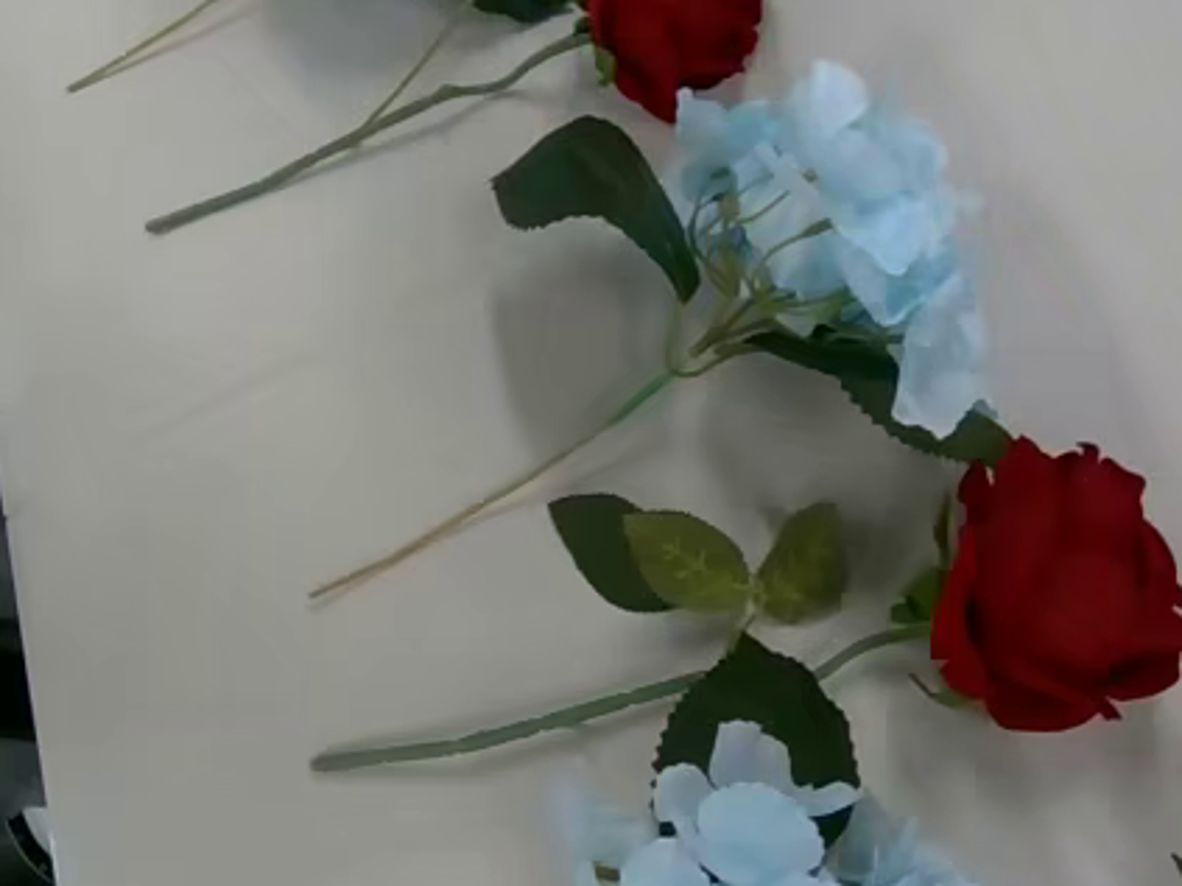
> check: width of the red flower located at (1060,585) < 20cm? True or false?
True.
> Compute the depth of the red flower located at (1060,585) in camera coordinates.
~32cm.
